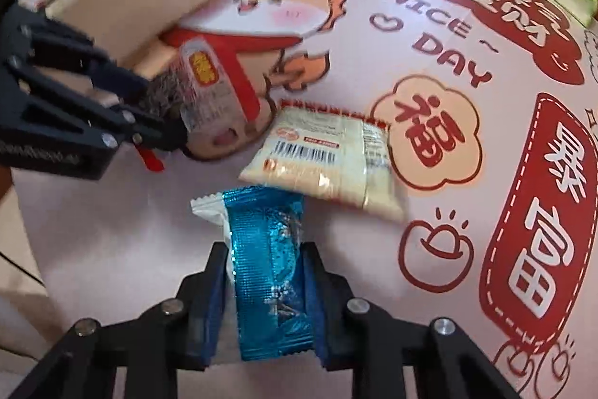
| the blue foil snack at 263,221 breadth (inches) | 1.1 |
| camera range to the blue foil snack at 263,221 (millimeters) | 116 |
